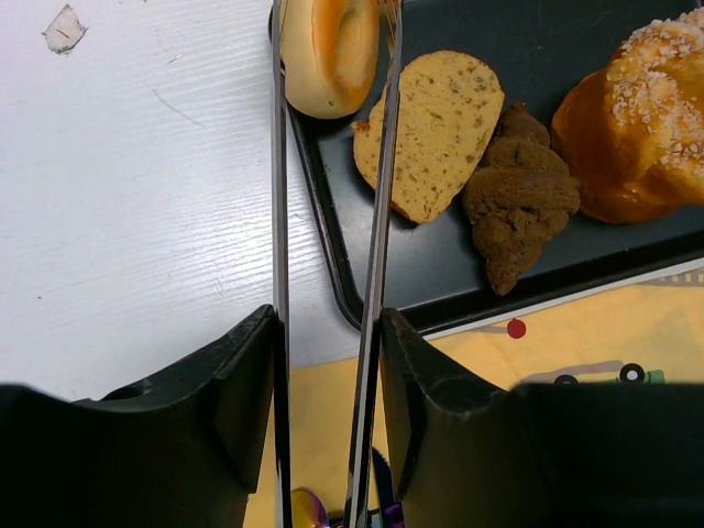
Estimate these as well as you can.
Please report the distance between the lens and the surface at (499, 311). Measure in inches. 11.2 in
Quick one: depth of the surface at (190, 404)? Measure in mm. 67 mm
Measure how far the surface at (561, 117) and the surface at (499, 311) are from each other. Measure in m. 0.143 m
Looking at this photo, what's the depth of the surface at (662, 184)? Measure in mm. 245 mm
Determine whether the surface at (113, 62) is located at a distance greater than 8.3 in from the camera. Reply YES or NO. YES
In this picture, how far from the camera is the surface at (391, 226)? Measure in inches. 11.5 in
